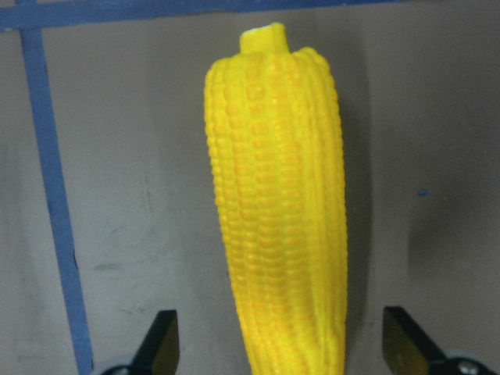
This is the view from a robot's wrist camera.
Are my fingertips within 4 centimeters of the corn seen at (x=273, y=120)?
No.
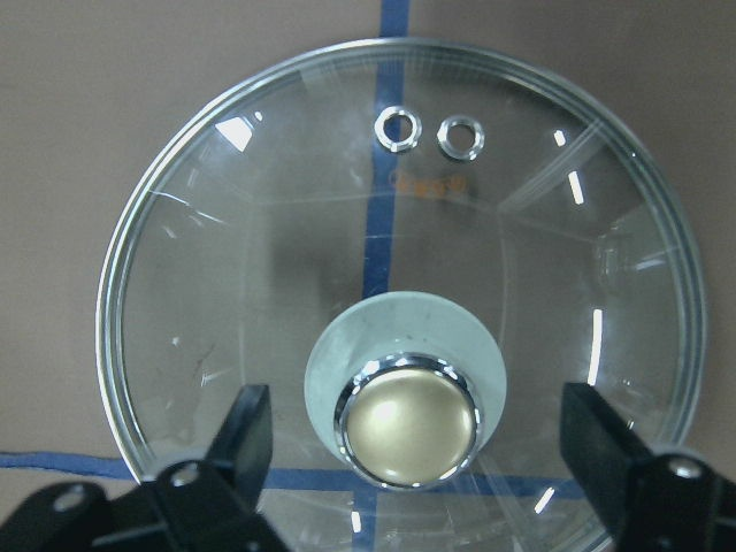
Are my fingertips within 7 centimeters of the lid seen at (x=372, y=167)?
No.
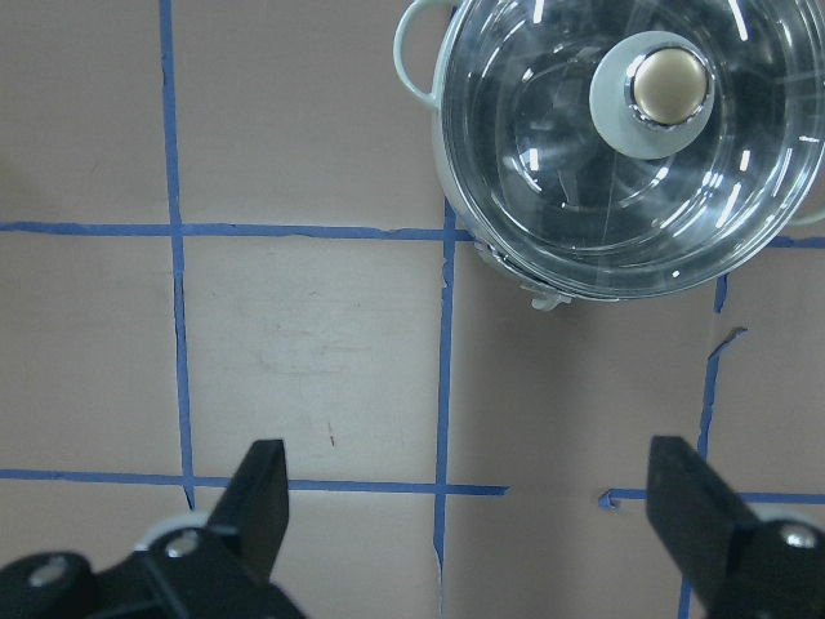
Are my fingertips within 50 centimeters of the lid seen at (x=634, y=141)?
Yes.
